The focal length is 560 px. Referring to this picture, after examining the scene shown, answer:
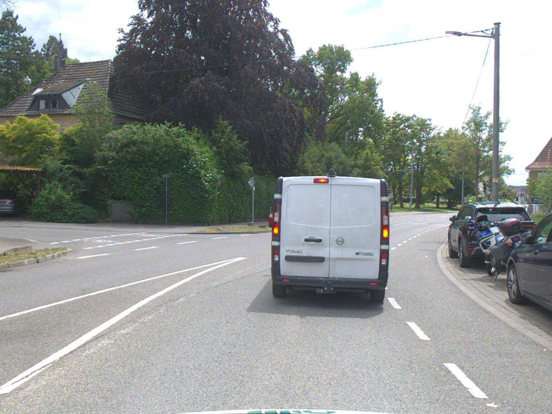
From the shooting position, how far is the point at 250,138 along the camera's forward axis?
38.2m

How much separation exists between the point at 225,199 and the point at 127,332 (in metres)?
28.8

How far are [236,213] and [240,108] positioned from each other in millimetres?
7465

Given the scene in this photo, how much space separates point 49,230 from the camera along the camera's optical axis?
83.5 feet

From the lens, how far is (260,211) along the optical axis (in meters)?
41.0

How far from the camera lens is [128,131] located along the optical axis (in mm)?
32512

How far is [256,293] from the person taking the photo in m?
9.46

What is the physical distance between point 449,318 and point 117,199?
2660 cm

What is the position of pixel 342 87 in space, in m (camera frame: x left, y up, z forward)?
(-7.70, 13.34, 65.27)

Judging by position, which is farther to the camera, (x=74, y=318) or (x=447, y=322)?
(x=447, y=322)

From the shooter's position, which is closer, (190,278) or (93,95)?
(190,278)

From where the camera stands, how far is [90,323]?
6.89 meters

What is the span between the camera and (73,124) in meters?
38.7

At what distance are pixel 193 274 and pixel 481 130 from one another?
19120 mm

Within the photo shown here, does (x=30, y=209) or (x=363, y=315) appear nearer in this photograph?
(x=363, y=315)

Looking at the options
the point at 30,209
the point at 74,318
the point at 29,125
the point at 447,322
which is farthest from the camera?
the point at 29,125

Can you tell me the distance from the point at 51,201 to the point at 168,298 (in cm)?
2387

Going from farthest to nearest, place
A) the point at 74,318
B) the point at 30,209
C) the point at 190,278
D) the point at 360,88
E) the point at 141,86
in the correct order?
the point at 360,88 → the point at 141,86 → the point at 30,209 → the point at 190,278 → the point at 74,318

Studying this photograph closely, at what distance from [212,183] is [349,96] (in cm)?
3454

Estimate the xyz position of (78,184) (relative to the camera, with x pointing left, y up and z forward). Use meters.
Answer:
(11.56, 1.28, 32.27)

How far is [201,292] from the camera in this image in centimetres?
944

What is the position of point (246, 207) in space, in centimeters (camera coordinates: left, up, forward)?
(205, -2, 3828)

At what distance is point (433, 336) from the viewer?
22.1 ft
